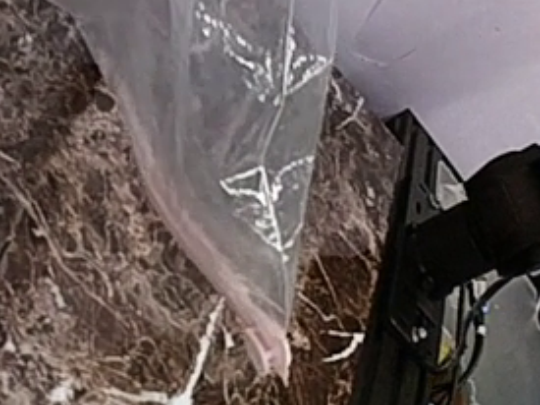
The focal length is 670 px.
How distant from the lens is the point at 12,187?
0.30 m

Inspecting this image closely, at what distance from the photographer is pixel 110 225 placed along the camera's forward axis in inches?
13.34

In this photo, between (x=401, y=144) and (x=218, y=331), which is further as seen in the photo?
(x=401, y=144)

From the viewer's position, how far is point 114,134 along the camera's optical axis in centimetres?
37.1

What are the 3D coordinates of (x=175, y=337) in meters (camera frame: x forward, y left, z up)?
(0.337, 0.048, -0.069)

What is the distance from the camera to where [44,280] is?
0.29 metres

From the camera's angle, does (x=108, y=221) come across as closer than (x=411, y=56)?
Yes

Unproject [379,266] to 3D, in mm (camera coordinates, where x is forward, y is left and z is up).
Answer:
(527, -87, -50)

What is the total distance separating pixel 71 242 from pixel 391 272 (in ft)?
0.95

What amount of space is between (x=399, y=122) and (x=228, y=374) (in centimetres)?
44.5

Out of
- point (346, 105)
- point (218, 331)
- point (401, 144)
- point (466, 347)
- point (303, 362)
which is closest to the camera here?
point (218, 331)

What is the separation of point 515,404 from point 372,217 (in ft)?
0.83

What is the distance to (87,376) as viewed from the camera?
28.6 cm

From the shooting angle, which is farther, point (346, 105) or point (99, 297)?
point (346, 105)

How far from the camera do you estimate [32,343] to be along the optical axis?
10.77 inches

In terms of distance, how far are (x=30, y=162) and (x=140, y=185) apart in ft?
0.23

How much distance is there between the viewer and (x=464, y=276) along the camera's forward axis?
0.53m

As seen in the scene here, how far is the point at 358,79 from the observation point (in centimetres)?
73.1

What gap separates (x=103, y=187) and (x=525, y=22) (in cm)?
50.0

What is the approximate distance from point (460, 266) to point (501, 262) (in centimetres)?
4.0

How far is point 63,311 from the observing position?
293 millimetres

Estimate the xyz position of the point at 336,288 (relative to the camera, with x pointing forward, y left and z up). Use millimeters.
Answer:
(467, -47, -59)

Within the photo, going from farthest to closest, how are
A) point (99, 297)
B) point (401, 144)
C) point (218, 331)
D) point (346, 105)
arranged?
point (401, 144) > point (346, 105) > point (218, 331) > point (99, 297)
